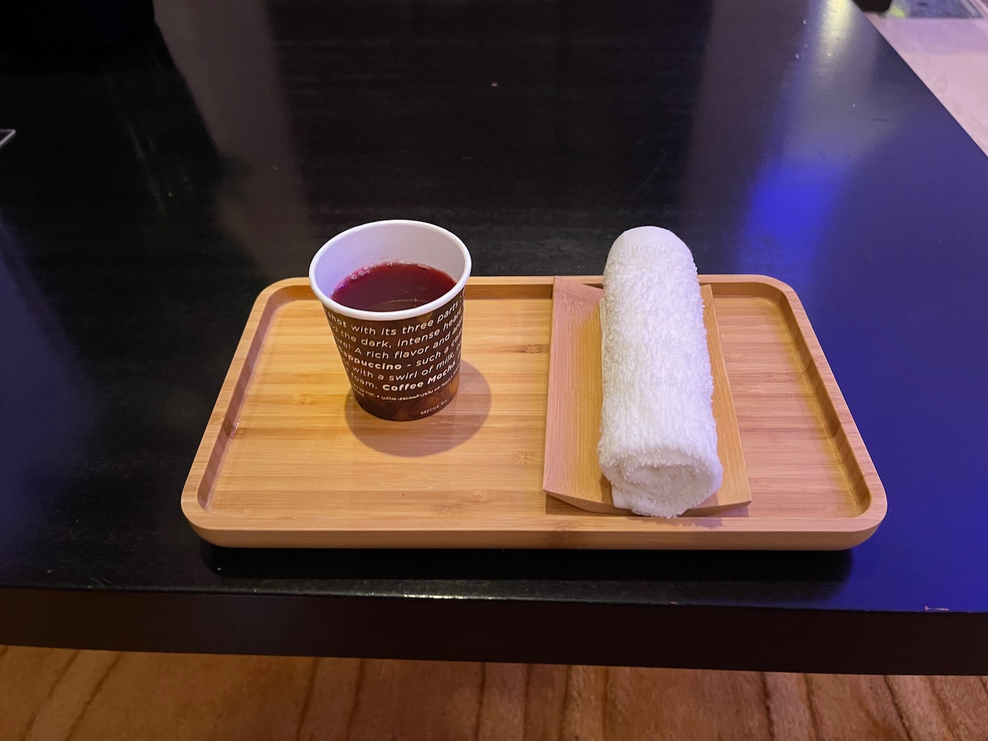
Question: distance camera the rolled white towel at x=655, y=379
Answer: It's about 36.7 cm away.

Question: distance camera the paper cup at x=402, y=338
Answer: It's about 37.8 cm away.

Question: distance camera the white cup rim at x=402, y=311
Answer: It's about 36.9 cm away.

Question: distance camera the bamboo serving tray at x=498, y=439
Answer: It's about 40.5 cm away.

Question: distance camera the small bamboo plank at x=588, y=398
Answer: It's about 40.7 cm away.

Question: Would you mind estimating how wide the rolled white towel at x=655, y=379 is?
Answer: The rolled white towel at x=655, y=379: about 4.4 cm.

